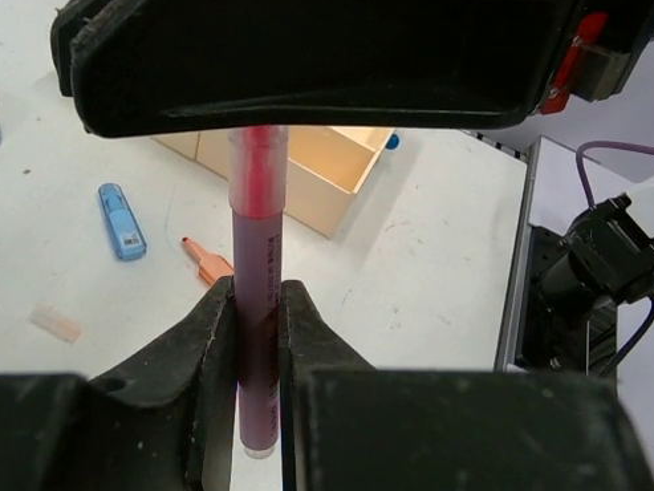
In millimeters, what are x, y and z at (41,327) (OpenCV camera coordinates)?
(-224, 64, 391)

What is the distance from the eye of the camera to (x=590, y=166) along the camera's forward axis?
0.767 m

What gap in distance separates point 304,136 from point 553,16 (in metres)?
0.463

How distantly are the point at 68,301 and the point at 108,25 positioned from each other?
38.6 cm

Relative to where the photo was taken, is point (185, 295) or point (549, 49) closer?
point (549, 49)

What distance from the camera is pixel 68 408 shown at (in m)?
0.036

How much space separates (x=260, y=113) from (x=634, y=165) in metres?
0.805

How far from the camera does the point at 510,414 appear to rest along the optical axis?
1.34 inches

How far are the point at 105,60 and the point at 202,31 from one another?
16 mm

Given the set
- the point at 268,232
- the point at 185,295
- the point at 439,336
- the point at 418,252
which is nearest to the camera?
the point at 268,232

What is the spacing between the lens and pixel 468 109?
104 millimetres

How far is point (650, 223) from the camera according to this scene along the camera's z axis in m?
0.454

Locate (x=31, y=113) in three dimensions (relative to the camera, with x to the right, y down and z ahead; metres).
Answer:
(-0.306, -0.137, 0.508)

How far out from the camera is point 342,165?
55.2 centimetres

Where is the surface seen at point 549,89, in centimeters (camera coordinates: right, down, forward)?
(4.4, -3.1, 10.6)

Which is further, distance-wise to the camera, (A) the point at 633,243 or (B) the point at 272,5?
(A) the point at 633,243

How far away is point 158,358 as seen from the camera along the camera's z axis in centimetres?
8.6

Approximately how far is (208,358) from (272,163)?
0.135ft

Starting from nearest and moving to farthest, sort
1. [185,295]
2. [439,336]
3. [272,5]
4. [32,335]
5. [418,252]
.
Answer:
[272,5], [32,335], [185,295], [439,336], [418,252]

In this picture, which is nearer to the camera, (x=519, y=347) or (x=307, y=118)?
(x=307, y=118)

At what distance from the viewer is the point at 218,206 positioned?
1.704 feet

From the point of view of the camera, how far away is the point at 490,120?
0.347ft
